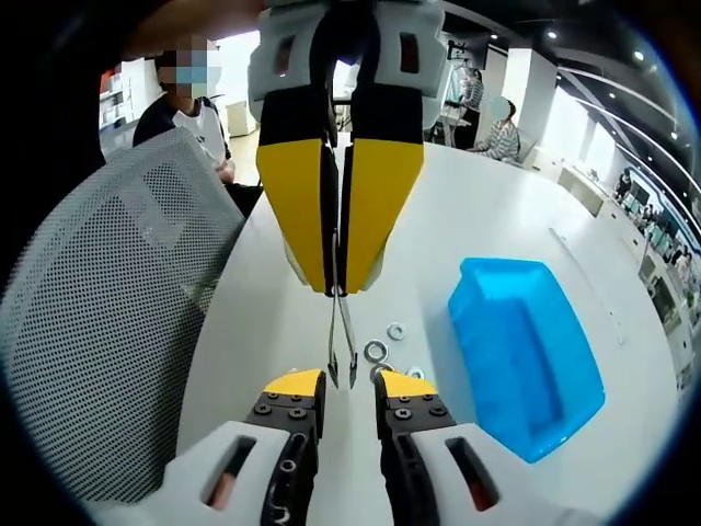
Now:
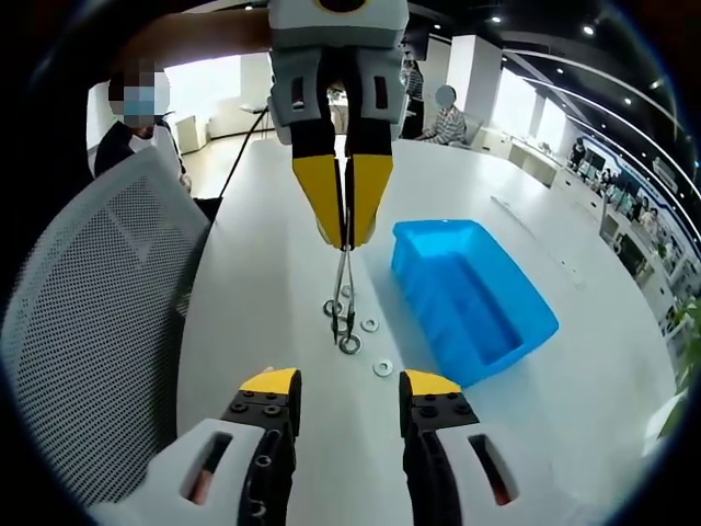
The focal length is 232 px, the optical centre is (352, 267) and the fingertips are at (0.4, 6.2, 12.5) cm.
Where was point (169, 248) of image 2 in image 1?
[194, 241]
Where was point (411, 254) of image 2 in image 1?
[475, 296]
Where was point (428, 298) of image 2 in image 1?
[485, 352]
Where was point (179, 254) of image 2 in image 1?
[204, 249]
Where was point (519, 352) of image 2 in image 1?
[570, 428]
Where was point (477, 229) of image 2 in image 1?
[544, 272]
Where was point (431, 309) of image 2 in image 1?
[485, 366]
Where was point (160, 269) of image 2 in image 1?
[182, 264]
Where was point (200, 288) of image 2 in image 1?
[223, 292]
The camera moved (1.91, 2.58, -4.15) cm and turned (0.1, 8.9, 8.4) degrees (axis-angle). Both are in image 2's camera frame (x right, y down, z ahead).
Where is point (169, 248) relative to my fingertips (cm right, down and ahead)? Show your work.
Match in image 1: (194, 241)
Lens distortion: too large to triangulate
Depth ≈ 21.4 cm
Right of the camera ≈ -22.1 cm
Down from the camera ≈ -2.3 cm
From the fingertips = (right, down, depth) − fingertips = (-22.1, -2.3, 21.4) − (0.4, 6.2, 12.5) = (-22.5, -8.5, 8.9) cm
Between the fingers? no
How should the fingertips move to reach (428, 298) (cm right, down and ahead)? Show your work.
Match in image 1: (485, 352)
Lens distortion: too large to triangulate
Depth ≈ 18.6 cm
Right of the camera ≈ 6.4 cm
Down from the camera ≈ 2.6 cm
From the fingertips = (right, down, depth) − fingertips = (6.4, 2.6, 18.6) − (0.4, 6.2, 12.5) = (6.0, -3.6, 6.1) cm
Between the fingers? no
